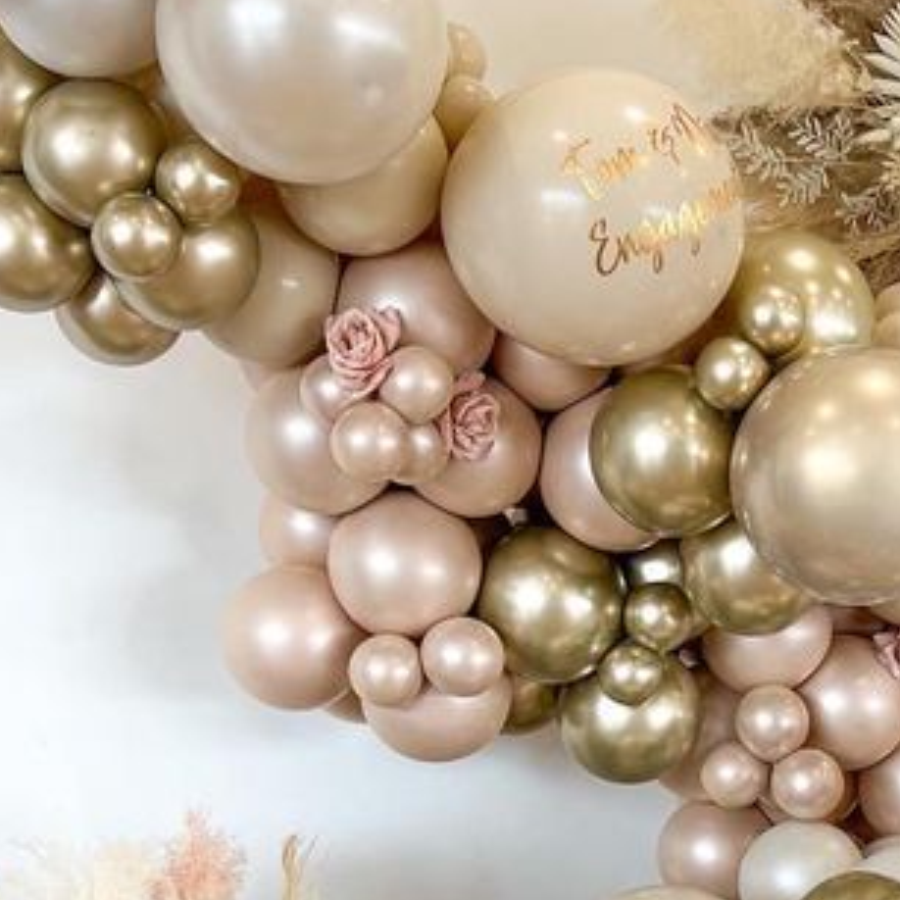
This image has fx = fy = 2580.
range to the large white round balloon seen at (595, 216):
366 cm
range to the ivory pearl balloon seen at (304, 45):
338 cm
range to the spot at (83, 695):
447 cm
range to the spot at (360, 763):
474 cm
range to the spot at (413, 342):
381 cm
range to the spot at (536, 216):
365 cm
